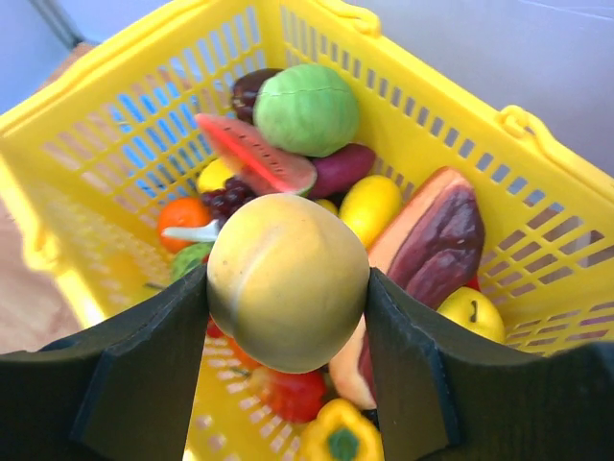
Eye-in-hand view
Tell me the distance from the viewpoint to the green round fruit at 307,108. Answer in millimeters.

That's 331 millimeters.

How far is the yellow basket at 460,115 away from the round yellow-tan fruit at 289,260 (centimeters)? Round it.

They're about 23 centimeters apart.

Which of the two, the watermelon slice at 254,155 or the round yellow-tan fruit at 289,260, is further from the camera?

The watermelon slice, by depth.

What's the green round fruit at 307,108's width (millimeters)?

Somewhere near 94 millimeters.

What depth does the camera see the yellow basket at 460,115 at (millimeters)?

Maybe 289 millimeters.

